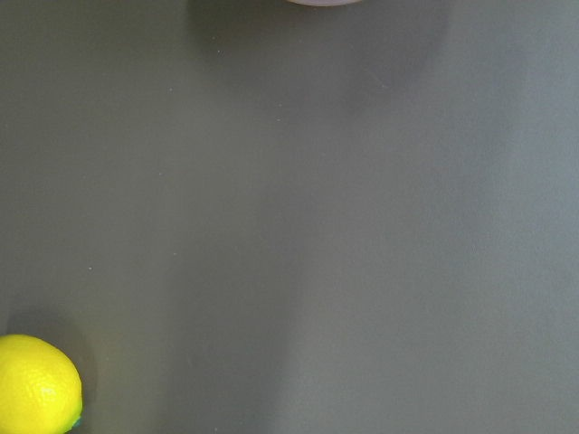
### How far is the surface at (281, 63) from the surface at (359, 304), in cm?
approx. 19.6 cm

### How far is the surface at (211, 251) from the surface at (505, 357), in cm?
approx. 23.2 cm

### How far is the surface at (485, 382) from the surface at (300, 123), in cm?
approx. 23.6 cm

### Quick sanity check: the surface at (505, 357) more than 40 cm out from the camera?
nope

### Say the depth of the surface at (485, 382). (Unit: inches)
approx. 12.0 in

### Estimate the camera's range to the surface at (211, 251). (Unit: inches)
approx. 13.0 in

